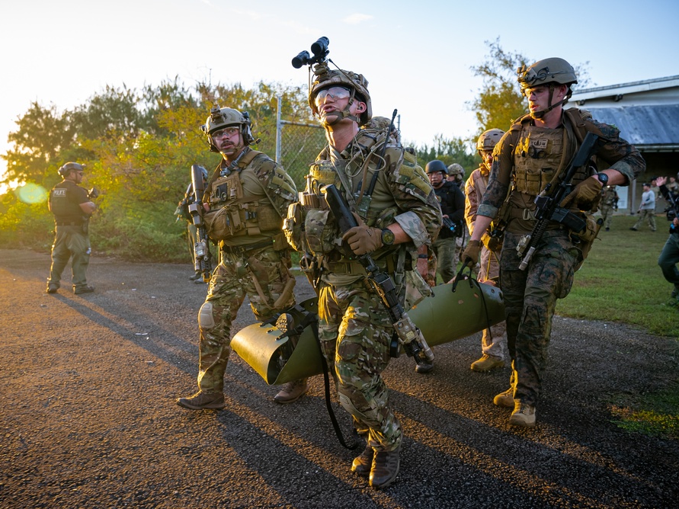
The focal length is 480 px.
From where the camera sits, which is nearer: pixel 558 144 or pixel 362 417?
pixel 362 417

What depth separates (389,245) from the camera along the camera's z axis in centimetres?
278

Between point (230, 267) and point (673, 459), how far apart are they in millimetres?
3218

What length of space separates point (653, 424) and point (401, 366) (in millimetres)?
2061

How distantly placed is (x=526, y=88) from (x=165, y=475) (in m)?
3.54

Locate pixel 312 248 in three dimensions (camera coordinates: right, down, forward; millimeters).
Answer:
(-154, -33, 2763)

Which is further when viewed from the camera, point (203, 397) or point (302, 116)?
point (302, 116)

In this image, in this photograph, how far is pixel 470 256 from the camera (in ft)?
11.6

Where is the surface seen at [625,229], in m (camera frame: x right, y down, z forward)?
(10.68, -0.93, 18.24)

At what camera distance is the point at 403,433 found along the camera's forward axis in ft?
11.0

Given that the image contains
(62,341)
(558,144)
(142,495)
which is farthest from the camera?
(62,341)

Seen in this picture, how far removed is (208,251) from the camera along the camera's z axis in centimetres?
417

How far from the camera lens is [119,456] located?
3011mm

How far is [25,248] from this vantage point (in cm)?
1565

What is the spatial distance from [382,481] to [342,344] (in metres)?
0.79

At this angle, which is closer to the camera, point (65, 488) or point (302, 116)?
point (65, 488)

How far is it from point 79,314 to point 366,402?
5654 millimetres

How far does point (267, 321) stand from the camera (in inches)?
134

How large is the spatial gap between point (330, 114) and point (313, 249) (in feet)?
2.65

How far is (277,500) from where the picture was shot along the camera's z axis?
258 centimetres

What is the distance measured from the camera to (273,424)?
347 centimetres

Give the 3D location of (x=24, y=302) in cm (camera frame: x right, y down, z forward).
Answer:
(-506, 77, 758)

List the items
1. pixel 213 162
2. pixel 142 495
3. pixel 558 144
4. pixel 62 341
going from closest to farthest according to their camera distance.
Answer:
pixel 142 495 → pixel 558 144 → pixel 62 341 → pixel 213 162
